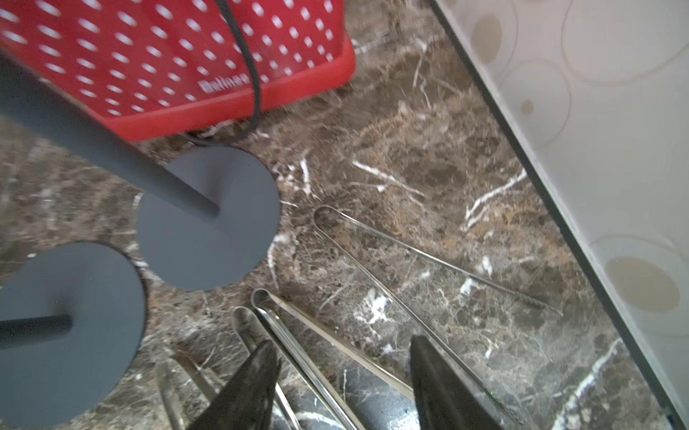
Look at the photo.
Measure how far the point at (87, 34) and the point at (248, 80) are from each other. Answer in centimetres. 10.8 centimetres.
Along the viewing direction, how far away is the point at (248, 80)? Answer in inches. 9.2 inches.
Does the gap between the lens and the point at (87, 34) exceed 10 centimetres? Yes.
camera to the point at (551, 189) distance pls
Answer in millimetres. 313 millimetres.
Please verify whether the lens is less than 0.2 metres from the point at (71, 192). No.
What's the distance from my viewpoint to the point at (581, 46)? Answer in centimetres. 24.5 centimetres.
